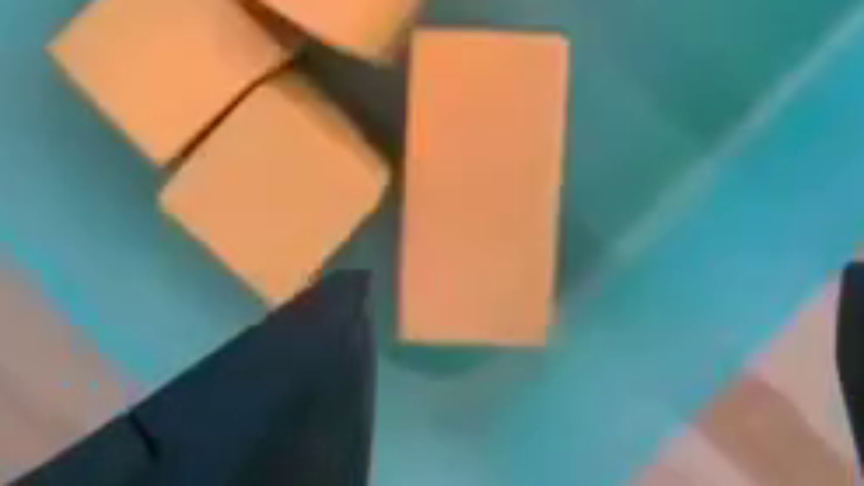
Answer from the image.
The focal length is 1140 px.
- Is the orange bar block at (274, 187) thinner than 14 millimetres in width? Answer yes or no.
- no
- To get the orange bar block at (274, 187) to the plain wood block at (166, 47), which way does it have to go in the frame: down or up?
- up
